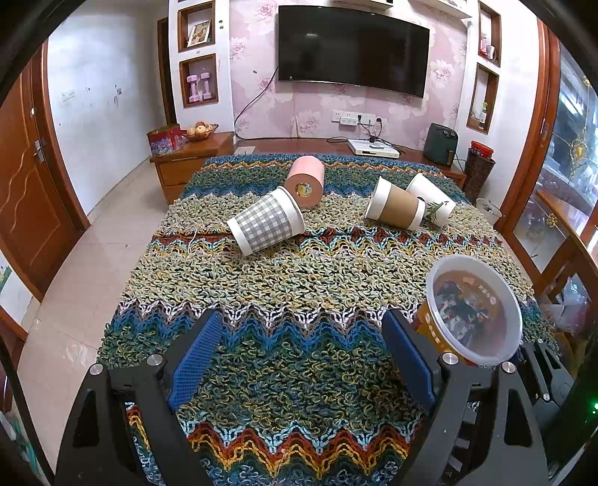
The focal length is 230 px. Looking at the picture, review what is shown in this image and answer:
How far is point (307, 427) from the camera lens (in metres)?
0.155

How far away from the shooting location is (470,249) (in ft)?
1.039

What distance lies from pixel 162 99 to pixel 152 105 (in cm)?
23.5

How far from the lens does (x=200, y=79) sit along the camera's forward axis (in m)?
1.181

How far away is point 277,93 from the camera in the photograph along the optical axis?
1.353 meters

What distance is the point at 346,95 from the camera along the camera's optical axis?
1359mm

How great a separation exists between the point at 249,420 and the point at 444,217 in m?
0.381

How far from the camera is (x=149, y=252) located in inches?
11.90

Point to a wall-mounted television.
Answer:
[353, 47]

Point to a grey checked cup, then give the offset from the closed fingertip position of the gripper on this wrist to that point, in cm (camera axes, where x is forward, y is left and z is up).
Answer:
[267, 224], offset (14.1, 3.8, 6.5)

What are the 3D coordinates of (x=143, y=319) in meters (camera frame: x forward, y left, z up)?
(0.223, 0.190, -0.084)

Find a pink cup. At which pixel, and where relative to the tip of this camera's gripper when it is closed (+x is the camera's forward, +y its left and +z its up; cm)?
(305, 181), offset (22.0, -0.8, 14.2)

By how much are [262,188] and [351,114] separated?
1.419 m

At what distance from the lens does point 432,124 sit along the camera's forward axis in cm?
132.0

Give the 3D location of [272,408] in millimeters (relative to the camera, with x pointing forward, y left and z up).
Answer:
(166, 25, -139)

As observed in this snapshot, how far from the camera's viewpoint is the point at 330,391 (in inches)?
7.03

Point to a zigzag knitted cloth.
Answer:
[299, 284]

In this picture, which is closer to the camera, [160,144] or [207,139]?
[160,144]

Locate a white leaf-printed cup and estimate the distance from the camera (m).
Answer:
(432, 200), 0.327 m

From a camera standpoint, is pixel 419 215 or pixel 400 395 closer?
pixel 400 395

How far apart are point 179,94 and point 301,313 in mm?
1748

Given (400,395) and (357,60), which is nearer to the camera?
(400,395)

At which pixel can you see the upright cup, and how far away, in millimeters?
[473, 310], 156 millimeters
